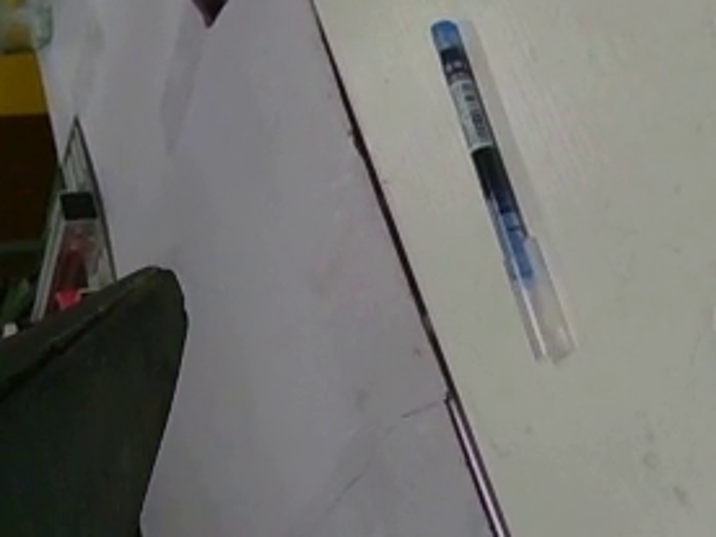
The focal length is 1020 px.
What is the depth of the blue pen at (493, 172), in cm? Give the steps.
Actual size ≈ 14.1 cm
Opposite edges: (441, 21), (557, 357)
Size in the image = √((557 − 441)² + (357 − 21)²) = 355 px
Depth = focal length × actual size / size in the image = 1020 × 14.1 / 355 = 40.5 cm
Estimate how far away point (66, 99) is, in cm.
106.7
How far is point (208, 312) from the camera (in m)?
0.72
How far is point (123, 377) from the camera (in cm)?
12.9
